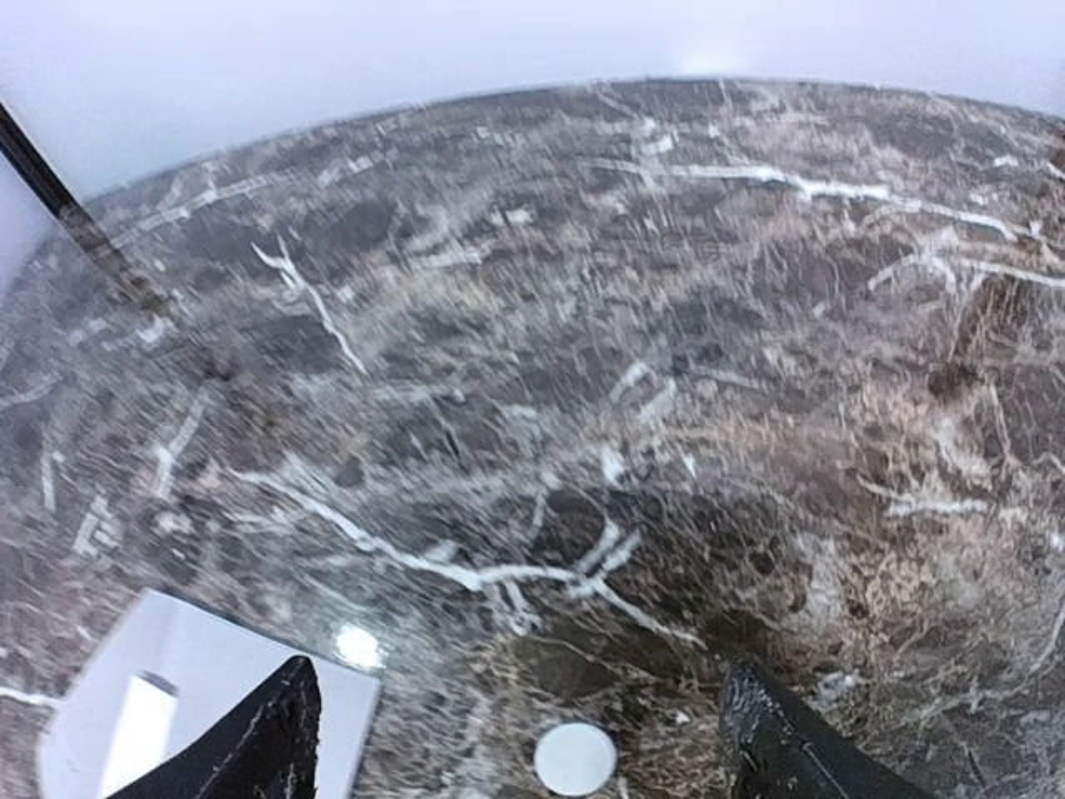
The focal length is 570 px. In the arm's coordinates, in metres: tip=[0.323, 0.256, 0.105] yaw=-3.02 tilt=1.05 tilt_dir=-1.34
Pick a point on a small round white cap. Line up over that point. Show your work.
Small round white cap: pixel (574, 758)
Spot straight below the gripper: (573, 711)
Gap right in the picture ≈ 0.000 m
Gap up in the picture ≈ -0.016 m
Picture right, in the arm's axes = (cos(yaw), sin(yaw)) = (cos(-3.02), sin(-3.02)) = (-0.993, -0.121)
Picture up, in the arm's axes = (-sin(yaw), cos(yaw)) = (0.121, -0.993)
Move = gap right * picture right + gap up * picture up = 0.000 * (-0.993, -0.121) + (-0.016) * (0.121, -0.993) = (-0.002, 0.016) m
Target = tip + move = (0.323, 0.256) + (-0.002, 0.016) = (0.321, 0.272) m
Length of the move = sqrt((-0.002)^2 + 0.016^2) = 0.016 m
Lined up already (within 0.02 m)? 0.016 < 0.02, so yes
